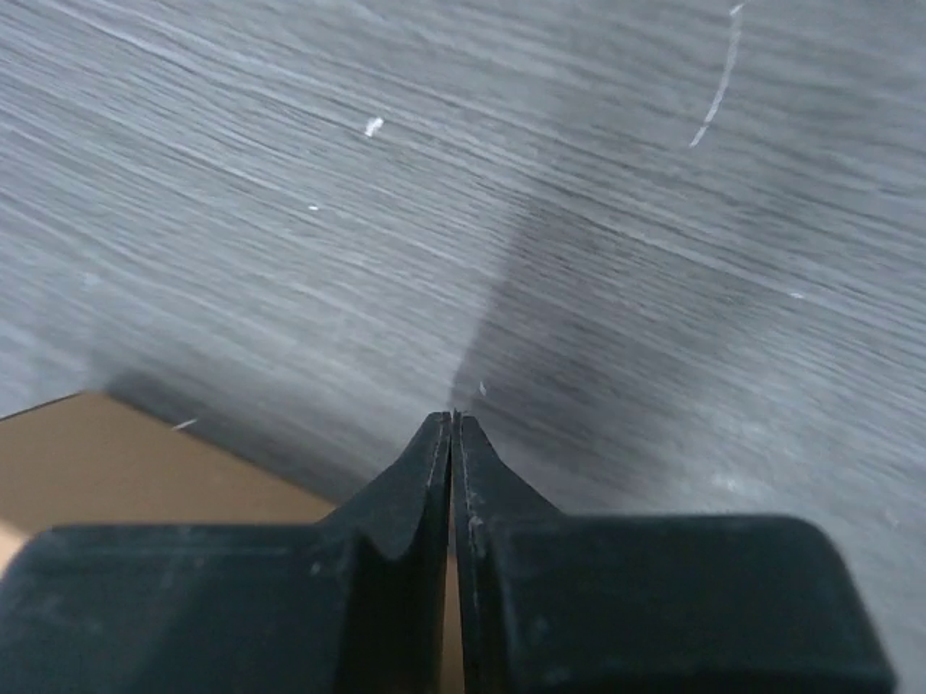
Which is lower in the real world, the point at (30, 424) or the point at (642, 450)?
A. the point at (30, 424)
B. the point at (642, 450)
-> B. the point at (642, 450)
